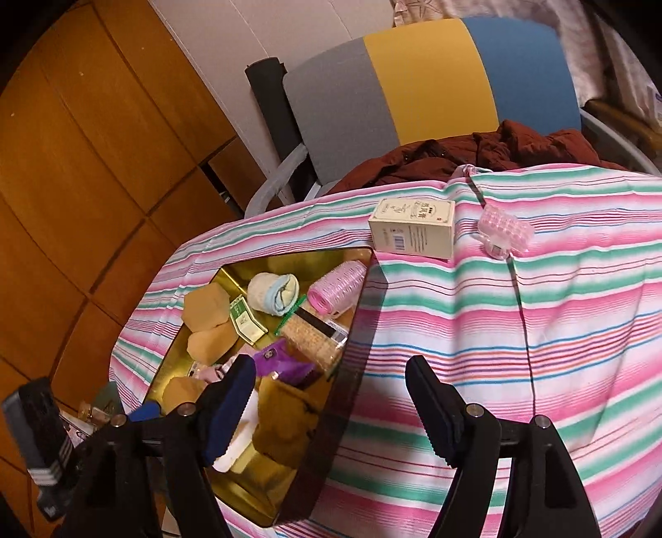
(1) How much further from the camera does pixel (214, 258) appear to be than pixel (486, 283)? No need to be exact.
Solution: 332 millimetres
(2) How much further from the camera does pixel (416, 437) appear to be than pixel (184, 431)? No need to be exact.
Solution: 108 millimetres
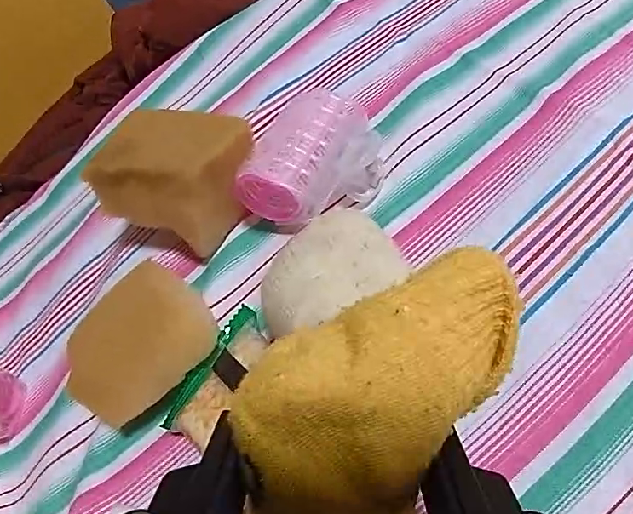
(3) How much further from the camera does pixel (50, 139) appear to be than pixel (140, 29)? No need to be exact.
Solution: 289 millimetres
